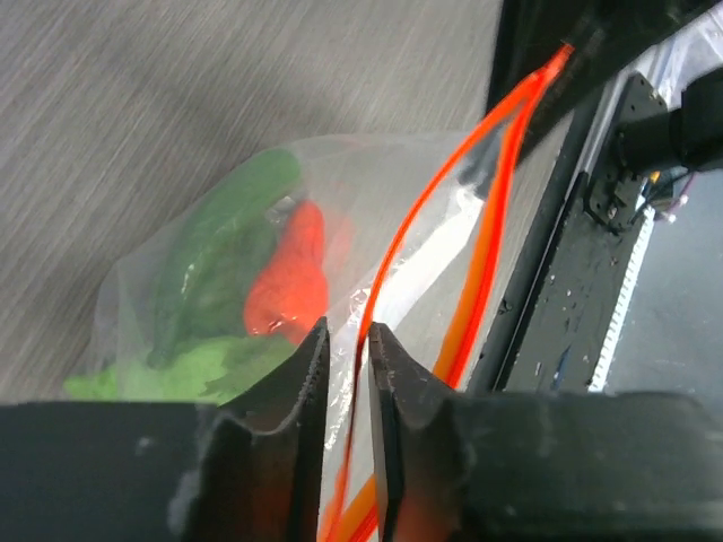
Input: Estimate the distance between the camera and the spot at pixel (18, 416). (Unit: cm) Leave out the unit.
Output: 3.3
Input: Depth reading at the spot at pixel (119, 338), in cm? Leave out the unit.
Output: 27.9
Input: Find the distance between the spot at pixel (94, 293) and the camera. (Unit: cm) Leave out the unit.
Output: 27.5
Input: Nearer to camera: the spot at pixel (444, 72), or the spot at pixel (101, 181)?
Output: spot at pixel (101, 181)
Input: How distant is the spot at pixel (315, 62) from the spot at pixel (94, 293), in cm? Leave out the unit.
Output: 23.3
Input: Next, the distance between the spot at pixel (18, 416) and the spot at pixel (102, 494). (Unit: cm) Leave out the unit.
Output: 1.0
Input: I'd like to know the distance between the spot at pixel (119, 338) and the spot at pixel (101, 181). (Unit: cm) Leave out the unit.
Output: 10.0
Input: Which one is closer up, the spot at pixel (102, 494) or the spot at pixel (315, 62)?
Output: spot at pixel (102, 494)
